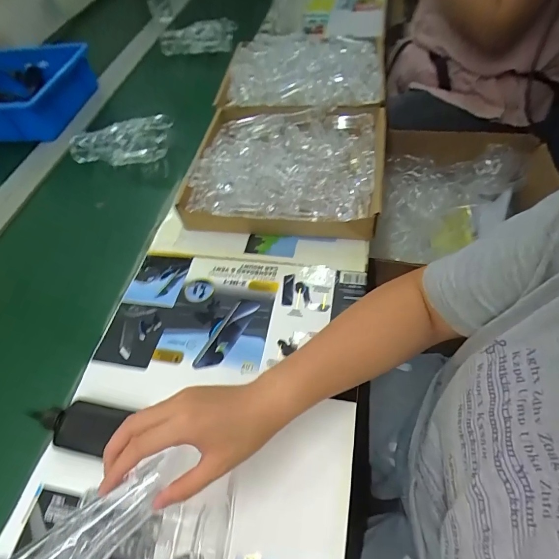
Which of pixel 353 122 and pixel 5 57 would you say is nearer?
pixel 353 122

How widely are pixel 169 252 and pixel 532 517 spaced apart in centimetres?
51.8

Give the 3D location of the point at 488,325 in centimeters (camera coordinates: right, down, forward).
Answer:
(18.6, 4.1, 32.1)

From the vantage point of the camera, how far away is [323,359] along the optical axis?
14.52 inches

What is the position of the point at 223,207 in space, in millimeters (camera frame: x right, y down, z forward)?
(-82, -105, 530)

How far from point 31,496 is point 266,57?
31.34 inches

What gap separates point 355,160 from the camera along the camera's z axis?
0.596 m

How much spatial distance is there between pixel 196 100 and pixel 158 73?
13.4 cm

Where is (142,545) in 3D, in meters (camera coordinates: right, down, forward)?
(-0.123, 0.239, 0.326)

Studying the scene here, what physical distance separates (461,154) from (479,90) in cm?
13.6

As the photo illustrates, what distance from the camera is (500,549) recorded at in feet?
0.810

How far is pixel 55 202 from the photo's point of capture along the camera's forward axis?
27.57 inches

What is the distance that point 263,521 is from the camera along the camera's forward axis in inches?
13.87

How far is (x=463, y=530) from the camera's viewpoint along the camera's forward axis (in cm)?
27.7

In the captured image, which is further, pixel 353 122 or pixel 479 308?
pixel 353 122

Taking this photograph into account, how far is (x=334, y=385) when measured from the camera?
14.13 inches

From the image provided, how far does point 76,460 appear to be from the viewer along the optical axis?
1.275 ft

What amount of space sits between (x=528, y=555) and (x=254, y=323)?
1.085 ft

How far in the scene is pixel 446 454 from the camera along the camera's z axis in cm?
31.8

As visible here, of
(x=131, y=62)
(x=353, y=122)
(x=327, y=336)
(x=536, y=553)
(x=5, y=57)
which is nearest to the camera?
(x=536, y=553)

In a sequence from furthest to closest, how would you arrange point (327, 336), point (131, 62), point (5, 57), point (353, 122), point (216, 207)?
point (131, 62) > point (5, 57) > point (353, 122) > point (216, 207) > point (327, 336)

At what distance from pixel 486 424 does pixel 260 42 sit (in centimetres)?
81.2

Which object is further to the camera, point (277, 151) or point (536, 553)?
point (277, 151)
